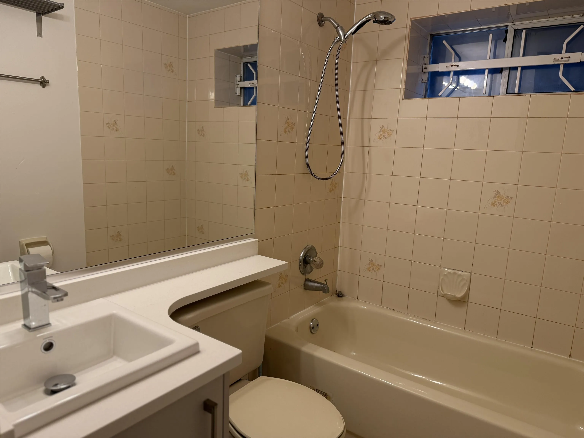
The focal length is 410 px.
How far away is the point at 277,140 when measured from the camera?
187 centimetres

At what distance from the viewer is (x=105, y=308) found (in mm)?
1144

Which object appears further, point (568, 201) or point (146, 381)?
point (568, 201)

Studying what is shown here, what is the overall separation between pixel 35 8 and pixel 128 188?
1.75ft

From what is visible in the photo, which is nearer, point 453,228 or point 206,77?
point 206,77

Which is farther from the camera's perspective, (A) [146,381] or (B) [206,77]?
(B) [206,77]

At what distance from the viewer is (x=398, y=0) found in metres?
2.14

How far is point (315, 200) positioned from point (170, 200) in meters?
0.92

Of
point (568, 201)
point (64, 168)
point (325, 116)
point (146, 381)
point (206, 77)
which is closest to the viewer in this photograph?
point (146, 381)

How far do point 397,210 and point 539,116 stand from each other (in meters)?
0.79

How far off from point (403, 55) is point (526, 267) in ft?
4.01

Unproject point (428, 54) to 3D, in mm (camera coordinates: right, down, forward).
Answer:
(753, -911, 2271)

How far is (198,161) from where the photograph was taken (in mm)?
1544

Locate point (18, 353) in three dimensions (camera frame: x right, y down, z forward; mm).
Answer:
(-620, 304, 933)

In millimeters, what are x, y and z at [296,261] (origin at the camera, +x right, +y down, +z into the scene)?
(23, 222, 2135)

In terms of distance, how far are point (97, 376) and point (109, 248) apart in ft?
1.75

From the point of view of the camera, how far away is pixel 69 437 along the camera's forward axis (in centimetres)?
68

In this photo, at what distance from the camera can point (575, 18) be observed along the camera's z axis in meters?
1.89

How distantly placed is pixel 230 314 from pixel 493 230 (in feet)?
4.41

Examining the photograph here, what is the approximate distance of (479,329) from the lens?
6.88ft

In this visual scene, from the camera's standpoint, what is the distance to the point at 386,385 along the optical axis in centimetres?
164

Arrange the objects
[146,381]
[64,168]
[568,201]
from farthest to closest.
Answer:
[568,201] → [64,168] → [146,381]

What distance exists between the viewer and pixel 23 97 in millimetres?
1060
